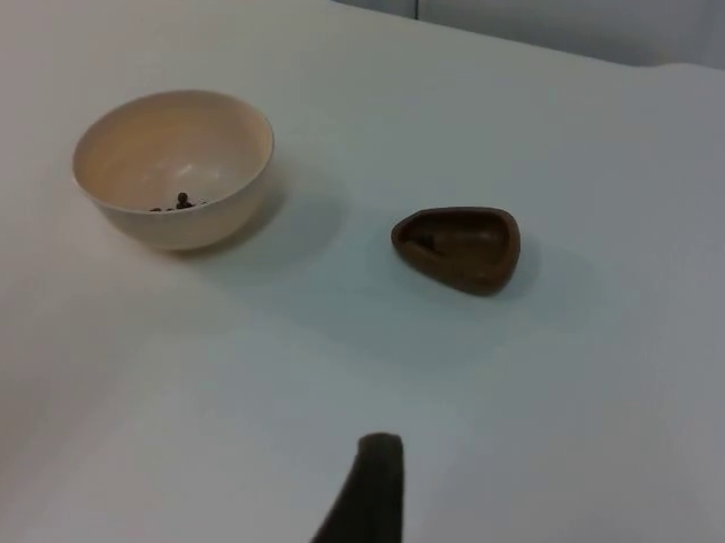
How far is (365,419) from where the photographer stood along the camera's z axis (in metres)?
0.435

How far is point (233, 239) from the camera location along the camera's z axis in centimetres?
54.8

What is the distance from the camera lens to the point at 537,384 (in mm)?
450

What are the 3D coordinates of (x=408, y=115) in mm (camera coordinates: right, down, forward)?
(43, -145, 655)

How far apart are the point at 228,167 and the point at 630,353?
34.4cm

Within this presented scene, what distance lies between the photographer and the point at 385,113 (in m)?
0.658

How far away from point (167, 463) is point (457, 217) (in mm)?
267

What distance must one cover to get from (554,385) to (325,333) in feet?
0.510

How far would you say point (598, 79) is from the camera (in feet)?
2.255

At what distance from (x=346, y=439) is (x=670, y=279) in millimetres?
264

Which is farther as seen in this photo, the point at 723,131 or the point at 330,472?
the point at 723,131

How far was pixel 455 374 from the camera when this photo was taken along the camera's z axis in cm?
45.7

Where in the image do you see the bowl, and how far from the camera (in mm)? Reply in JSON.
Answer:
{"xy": [135, 149], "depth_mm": 567}

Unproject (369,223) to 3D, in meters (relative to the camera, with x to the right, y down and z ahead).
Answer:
(0.005, -0.038, 0.558)

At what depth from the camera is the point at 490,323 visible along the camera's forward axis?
48.6 centimetres

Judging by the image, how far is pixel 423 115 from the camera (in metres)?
0.654

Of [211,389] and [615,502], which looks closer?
[615,502]

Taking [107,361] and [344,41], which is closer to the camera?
[107,361]

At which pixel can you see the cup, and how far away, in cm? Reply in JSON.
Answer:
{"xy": [459, 245], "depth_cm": 52.5}
